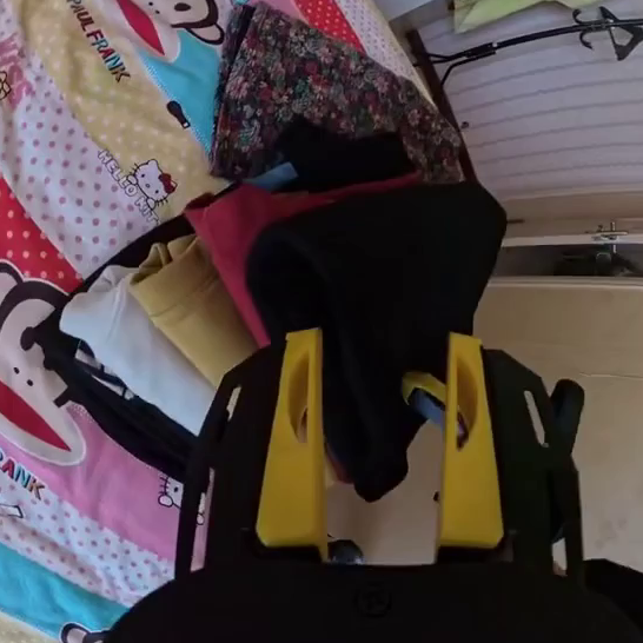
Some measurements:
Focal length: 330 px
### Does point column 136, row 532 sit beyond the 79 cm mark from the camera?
No

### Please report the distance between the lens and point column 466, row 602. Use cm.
3.9 cm or so.

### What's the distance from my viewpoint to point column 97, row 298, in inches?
10.3 in, roughly.

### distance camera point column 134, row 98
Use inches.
It's 13.0 in away.

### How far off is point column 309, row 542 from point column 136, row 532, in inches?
It's about 16.5 in.

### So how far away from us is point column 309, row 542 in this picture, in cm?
Depth: 6.0 cm.

